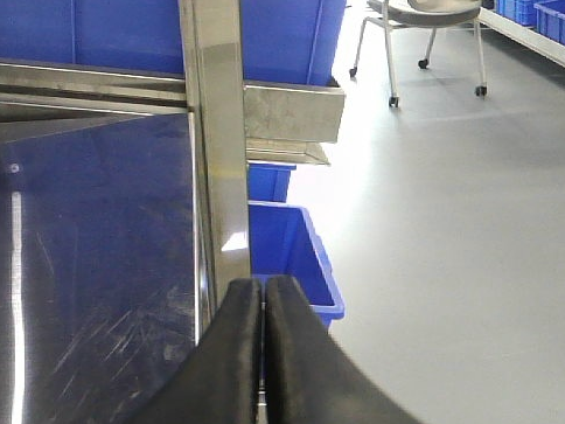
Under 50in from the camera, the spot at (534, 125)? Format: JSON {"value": false}
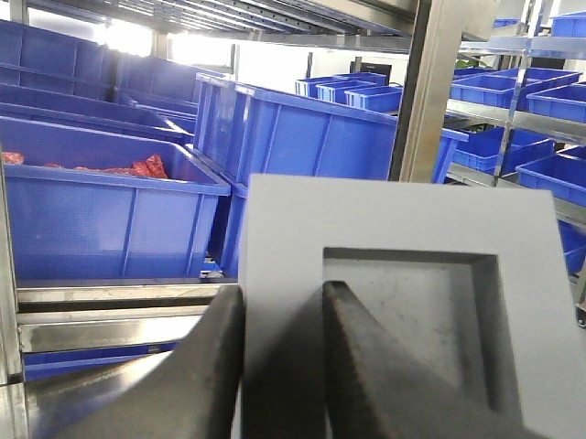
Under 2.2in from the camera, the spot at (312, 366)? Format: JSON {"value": false}
